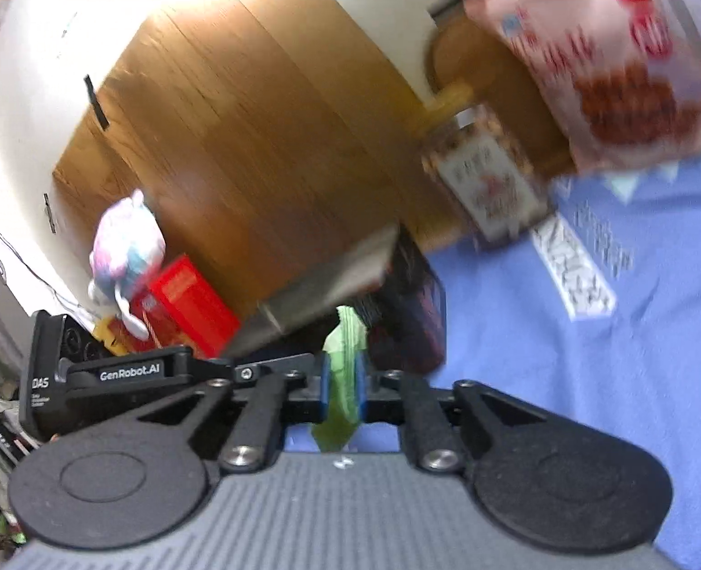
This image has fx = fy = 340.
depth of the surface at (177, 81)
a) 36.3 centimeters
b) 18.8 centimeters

a

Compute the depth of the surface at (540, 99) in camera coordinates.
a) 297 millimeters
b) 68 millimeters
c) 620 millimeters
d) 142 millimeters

a

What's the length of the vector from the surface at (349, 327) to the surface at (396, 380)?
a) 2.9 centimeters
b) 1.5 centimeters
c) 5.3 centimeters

c

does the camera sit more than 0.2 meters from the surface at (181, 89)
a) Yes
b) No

a

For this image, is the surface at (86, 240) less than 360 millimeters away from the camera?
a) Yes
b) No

b

